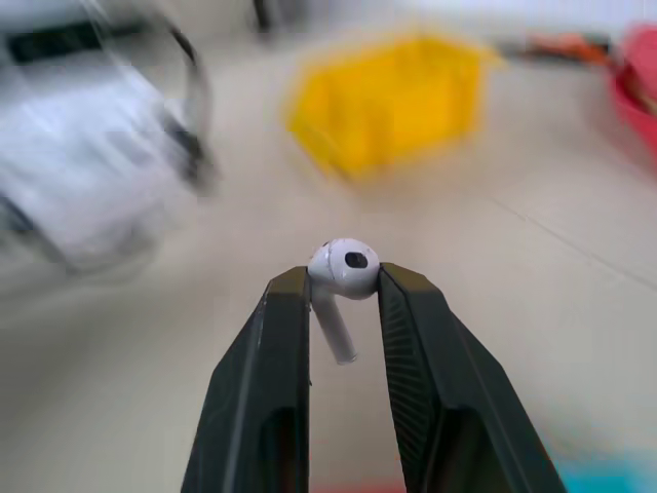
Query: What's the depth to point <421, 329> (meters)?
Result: Somewhere near 0.067 meters.
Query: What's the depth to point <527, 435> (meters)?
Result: Somewhere near 0.056 meters.
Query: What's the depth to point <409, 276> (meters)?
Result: Somewhere near 0.086 meters.
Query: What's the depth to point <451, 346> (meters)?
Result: Somewhere near 0.065 meters.
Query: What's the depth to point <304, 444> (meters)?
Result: Somewhere near 0.061 meters.
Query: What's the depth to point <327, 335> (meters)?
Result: Somewhere near 0.117 meters.
